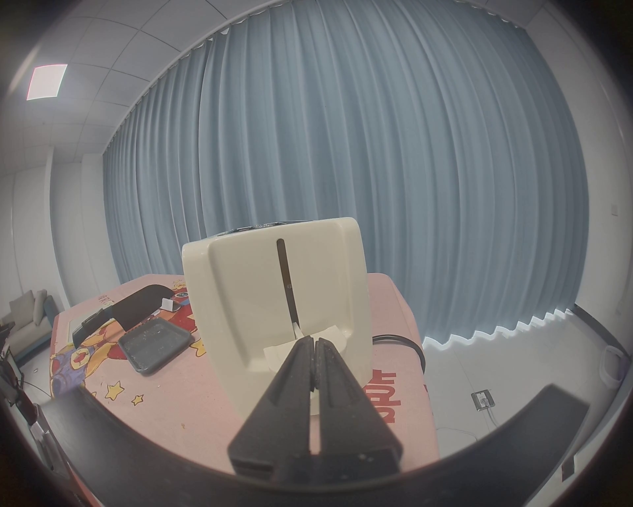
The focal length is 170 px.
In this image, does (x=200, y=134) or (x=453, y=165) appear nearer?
(x=453, y=165)

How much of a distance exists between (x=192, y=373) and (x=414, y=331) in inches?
12.37

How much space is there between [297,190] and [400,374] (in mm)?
937

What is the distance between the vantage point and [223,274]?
8.5cm

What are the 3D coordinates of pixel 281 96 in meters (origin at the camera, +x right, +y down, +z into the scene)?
(-0.214, -0.960, 0.812)

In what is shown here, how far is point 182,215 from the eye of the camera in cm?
117.4

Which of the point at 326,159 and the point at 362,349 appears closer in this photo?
the point at 362,349

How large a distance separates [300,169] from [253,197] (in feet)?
1.09

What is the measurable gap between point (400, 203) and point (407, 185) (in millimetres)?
108

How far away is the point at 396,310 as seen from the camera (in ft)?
0.85

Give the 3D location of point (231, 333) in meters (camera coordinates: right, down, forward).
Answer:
(-0.049, 0.046, 0.088)

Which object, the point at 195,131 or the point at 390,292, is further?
the point at 195,131

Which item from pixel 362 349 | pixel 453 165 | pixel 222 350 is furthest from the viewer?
pixel 453 165

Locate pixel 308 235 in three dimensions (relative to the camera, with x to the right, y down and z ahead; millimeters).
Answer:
(-5, -11, 102)

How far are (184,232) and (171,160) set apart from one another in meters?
0.65

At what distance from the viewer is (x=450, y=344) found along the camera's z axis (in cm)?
92.2

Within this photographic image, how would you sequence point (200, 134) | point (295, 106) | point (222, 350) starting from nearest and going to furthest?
1. point (222, 350)
2. point (295, 106)
3. point (200, 134)

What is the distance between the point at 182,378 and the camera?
0.15 meters

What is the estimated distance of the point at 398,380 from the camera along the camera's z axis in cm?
14.2

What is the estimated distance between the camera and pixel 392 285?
13.94 inches

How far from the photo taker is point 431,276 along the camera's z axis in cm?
87.3

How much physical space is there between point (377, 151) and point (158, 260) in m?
2.21

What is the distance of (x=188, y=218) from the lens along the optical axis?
114.9 centimetres
